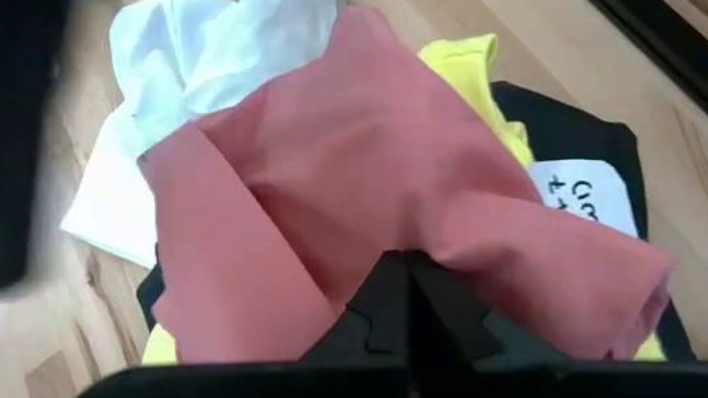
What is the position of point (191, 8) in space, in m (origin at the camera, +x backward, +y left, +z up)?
(-0.334, 0.123, 0.145)

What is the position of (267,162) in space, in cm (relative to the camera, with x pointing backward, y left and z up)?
(-11.7, 2.3, 1.0)

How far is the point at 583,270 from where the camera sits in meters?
0.095

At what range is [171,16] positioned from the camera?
13.23 inches

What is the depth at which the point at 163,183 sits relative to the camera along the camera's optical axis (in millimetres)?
119

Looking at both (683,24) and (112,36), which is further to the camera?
(112,36)

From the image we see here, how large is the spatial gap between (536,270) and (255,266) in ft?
0.210

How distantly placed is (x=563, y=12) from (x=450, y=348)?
31.4 centimetres

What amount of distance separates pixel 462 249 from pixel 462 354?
3.5cm

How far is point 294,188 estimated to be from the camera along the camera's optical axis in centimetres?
11.3

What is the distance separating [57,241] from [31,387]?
0.123 m

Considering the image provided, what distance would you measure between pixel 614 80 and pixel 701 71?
49 mm

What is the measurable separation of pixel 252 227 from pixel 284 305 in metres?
0.021

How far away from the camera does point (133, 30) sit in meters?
0.355

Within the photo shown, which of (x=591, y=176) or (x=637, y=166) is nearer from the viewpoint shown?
(x=591, y=176)

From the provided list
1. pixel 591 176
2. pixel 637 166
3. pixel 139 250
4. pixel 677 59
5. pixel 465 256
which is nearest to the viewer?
pixel 465 256

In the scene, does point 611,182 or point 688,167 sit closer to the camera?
point 611,182

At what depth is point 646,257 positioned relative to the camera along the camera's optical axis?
9.7 cm

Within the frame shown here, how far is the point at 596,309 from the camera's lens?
9.2cm

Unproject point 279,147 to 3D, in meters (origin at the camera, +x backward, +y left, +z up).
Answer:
(-0.117, 0.020, 0.014)

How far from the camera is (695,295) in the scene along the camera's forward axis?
24.9 centimetres

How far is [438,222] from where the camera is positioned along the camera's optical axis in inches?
4.00

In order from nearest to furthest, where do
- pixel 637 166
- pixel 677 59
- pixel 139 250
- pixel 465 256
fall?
pixel 465 256
pixel 637 166
pixel 677 59
pixel 139 250
